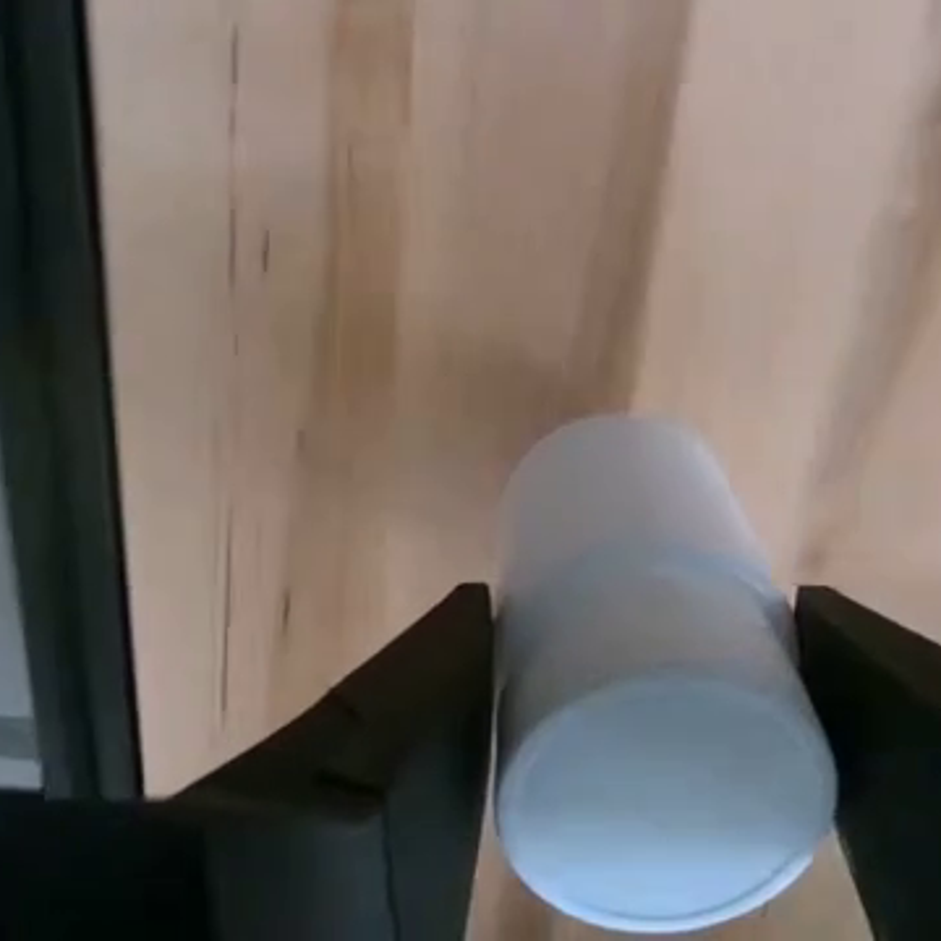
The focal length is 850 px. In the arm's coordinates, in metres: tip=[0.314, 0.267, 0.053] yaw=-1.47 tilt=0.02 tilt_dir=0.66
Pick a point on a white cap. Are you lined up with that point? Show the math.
White cap: pixel (654, 788)
Going straight down, the gripper lands at: (660, 616)
Gap right in the image ≈ -0.003 m
Gap up in the image ≈ 0.000 m
Image right, in the arm's axes = (cos(yaw), sin(yaw)) = (cos(-1.47), sin(-1.47)) = (0.101, -0.995)
Image up, in the arm's axes = (-sin(yaw), cos(yaw)) = (0.995, 0.101)
Move = gap right · image right + gap up · image up = -0.003 · (0.101, -0.995) + 0.000 · (0.995, 0.101) = (0.000, 0.003) m
New position = tip + move = (0.314, 0.267) + (0.000, 0.003) = (0.314, 0.270) m
Distance to move = √(0.000² + 0.003²) = 0.003 m
Lined up (within 0.02 m)? 0.003 < 0.02, so yes
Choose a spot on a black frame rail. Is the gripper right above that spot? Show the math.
Black frame rail: pixel (43, 393)
Going straight down, the gripper lands at: (660, 616)
Gap right in the image ≈ -0.109 m
Gap up in the image ≈ 0.016 m
Image right, in the arm's axes = (cos(yaw), sin(yaw)) = (cos(-1.47), sin(-1.47)) = (0.101, -0.995)
Image up, in the arm's axes = (-sin(yaw), cos(yaw)) = (0.995, 0.101)
Move = gap right · image right + gap up · image up = -0.109 · (0.101, -0.995) + 0.016 · (0.995, 0.101) = (0.005, 0.110) m
New position = tip + move = (0.314, 0.267) + (0.005, 0.110) = (0.319, 0.377) m
Distance to move = √(0.005² + 0.110²) = 0.110 m
Lined up (within 0.02 m)? 0.110 ≥ 0.02, so no
